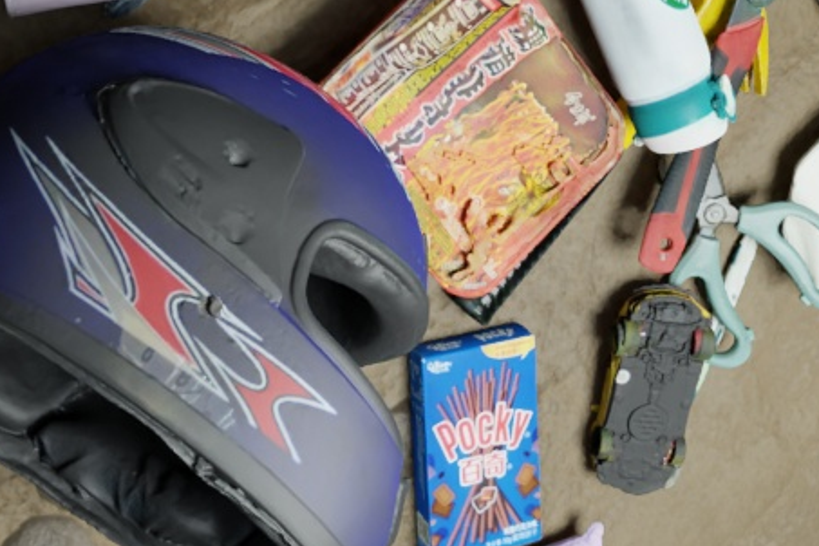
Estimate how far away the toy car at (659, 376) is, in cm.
117.2
